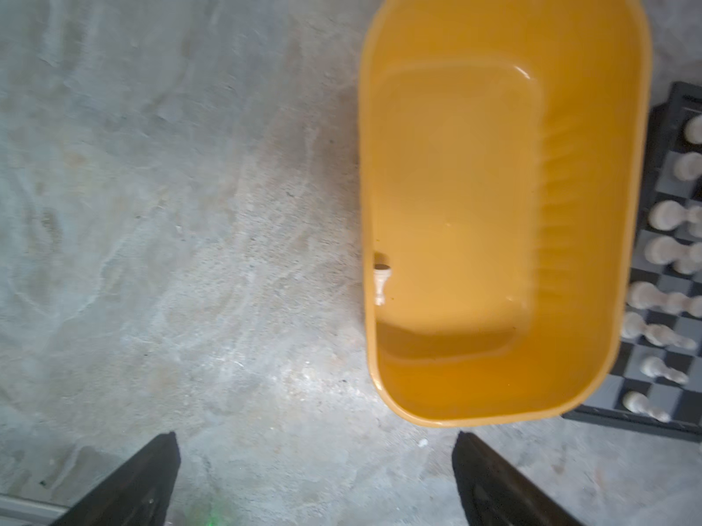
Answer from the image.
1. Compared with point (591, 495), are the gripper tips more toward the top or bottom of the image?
The gripper tips are closer to the top edge than point (591, 495).
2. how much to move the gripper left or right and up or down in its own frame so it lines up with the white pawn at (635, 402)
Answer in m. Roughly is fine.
It's 0.27 metres right and 0.10 metres down in the gripper's frame.
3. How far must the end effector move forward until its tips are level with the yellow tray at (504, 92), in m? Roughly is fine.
0.19 metres.
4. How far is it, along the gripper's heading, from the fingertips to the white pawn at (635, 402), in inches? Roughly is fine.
I'd say 4 inches.
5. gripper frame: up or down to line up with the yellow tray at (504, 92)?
You'd move up.
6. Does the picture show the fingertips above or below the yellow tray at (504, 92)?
The fingertips appear below the yellow tray at (504, 92) in the picture.
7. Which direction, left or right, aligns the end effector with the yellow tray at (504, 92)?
Should be right.
